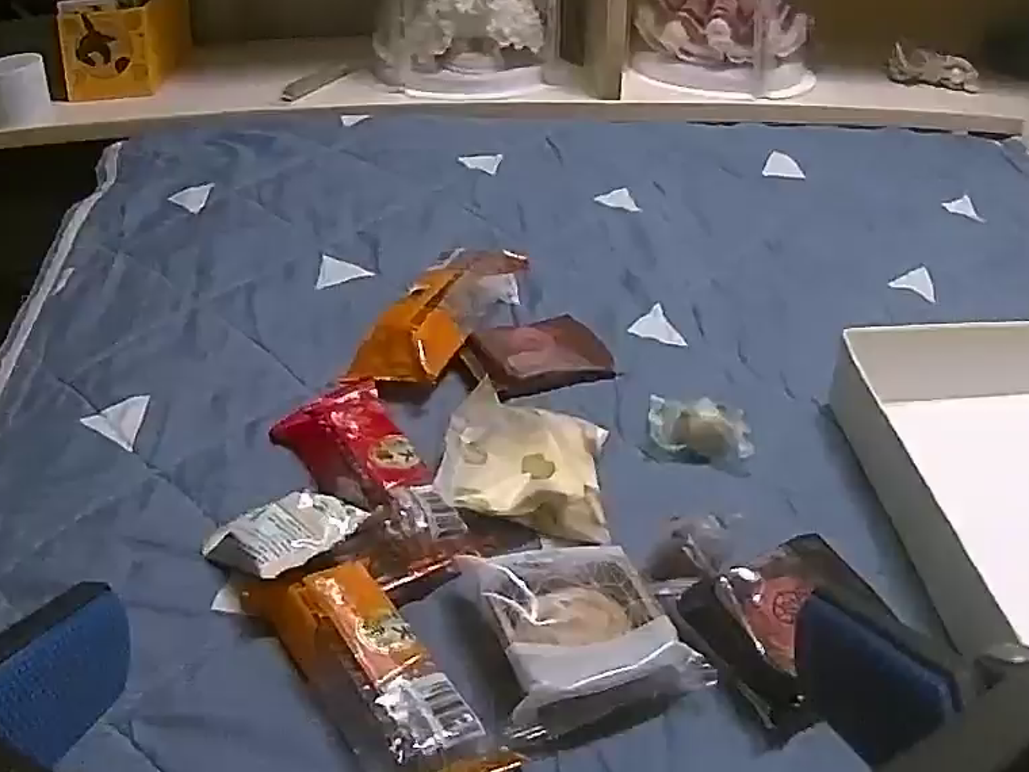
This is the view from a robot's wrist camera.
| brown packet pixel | [540, 352] |
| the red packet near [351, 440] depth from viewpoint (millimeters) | 484 |
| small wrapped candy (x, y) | [696, 430] |
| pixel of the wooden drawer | Not visible |
